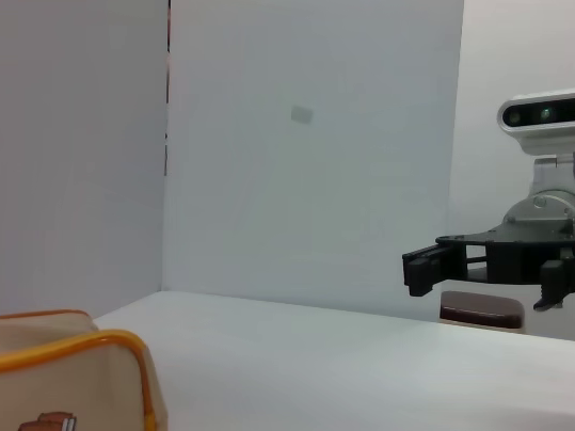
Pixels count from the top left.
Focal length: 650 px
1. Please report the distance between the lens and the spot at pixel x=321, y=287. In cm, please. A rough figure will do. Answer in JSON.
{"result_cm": 94}
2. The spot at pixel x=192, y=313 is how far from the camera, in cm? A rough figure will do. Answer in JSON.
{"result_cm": 88}
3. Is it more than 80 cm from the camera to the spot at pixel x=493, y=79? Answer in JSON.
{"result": true}
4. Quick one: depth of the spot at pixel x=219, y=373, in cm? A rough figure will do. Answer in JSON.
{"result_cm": 66}
